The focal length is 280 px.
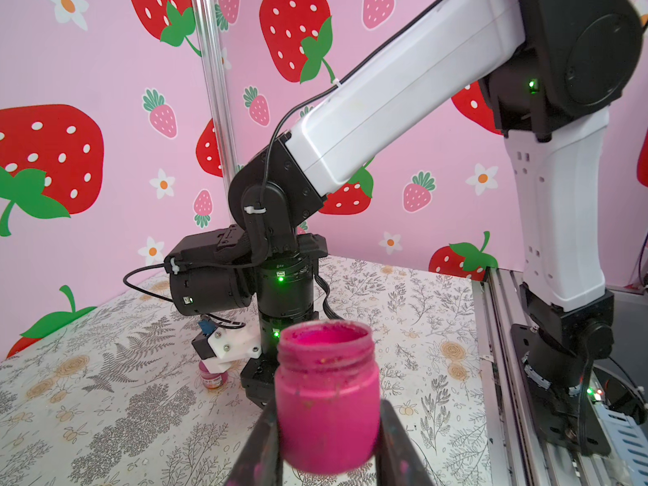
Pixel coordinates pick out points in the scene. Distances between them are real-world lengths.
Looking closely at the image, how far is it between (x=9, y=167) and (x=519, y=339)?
2.657 ft

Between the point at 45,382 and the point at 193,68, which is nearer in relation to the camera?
the point at 45,382

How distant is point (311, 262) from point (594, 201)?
0.272 m

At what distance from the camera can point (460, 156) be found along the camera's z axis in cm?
56.3

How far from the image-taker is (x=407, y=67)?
7.86 inches

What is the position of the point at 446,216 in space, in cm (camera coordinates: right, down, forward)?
(28.0, -5.5, 61.9)

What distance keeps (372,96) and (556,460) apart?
0.390m

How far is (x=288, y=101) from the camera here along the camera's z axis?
67.6 cm

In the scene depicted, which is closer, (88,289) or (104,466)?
(104,466)

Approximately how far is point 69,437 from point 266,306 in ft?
0.971

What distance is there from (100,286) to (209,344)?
0.392 m

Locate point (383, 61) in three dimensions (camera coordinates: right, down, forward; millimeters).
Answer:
(43, -121, 200)

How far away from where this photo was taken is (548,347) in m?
0.335

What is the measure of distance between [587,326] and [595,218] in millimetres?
119

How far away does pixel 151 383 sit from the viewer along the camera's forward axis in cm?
40.0

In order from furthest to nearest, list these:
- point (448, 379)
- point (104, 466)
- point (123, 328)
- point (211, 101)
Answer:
point (211, 101) > point (123, 328) > point (448, 379) > point (104, 466)

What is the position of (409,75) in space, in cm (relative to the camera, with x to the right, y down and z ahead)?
(6.3, -11.3, 20.1)

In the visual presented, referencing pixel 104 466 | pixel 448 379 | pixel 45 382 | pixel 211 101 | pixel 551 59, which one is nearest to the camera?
pixel 551 59

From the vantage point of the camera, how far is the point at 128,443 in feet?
1.072

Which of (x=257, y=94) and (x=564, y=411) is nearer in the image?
(x=564, y=411)

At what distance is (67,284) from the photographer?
524 millimetres

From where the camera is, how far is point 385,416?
0.077m

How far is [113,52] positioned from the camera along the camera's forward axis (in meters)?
0.541
